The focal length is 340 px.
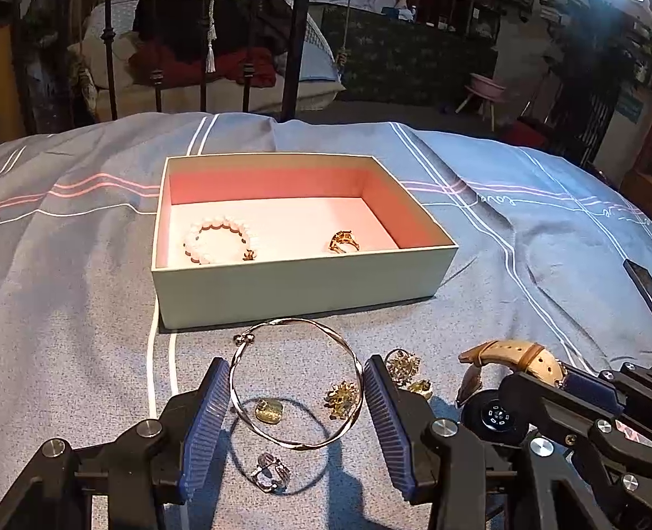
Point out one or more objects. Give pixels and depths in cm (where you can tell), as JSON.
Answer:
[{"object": "iron bed rail", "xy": [205, 74], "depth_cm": 67.6}, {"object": "gold ring", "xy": [344, 241]}, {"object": "open pale box", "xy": [301, 285], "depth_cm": 20.0}, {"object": "silver ring", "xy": [268, 471]}, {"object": "thin silver bangle", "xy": [295, 380]}, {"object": "gold pendant", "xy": [268, 411], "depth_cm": 16.1}]

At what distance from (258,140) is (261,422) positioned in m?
0.349

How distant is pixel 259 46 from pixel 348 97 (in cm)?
117.9

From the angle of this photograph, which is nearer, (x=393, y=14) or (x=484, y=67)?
(x=393, y=14)

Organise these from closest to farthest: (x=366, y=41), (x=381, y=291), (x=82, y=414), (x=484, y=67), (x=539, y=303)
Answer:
(x=82, y=414) < (x=381, y=291) < (x=539, y=303) < (x=366, y=41) < (x=484, y=67)

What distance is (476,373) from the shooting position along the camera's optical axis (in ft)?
0.501

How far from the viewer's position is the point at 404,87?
7.953 ft

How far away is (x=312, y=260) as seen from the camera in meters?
0.191

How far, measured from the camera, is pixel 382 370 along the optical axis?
0.356ft

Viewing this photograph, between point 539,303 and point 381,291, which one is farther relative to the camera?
point 539,303

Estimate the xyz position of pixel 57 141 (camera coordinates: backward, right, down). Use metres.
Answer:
(-0.345, -0.371, -0.180)

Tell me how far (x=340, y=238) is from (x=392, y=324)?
0.094m

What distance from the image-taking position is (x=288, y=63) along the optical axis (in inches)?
30.52

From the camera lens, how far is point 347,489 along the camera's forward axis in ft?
0.448

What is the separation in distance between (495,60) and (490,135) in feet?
3.223

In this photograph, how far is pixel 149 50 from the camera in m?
1.035

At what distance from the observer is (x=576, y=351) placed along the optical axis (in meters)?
0.230

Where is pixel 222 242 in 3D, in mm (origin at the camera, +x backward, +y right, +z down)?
(-263, -82, -18)
